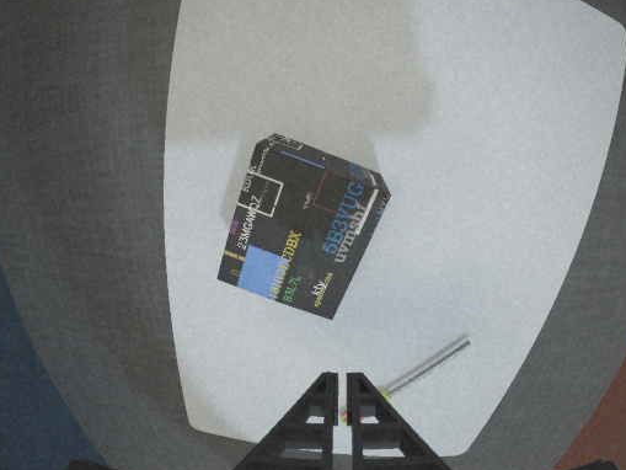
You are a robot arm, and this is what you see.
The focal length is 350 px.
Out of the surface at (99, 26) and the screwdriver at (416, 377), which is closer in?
the surface at (99, 26)
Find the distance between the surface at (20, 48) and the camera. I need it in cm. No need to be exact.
17 cm
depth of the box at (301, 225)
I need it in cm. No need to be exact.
15 cm
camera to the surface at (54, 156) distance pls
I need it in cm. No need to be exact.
19 cm
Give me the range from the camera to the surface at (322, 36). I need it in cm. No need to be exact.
16 cm
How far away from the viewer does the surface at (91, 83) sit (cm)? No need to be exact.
17 cm
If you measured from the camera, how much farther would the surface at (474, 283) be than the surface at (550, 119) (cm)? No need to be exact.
4 cm
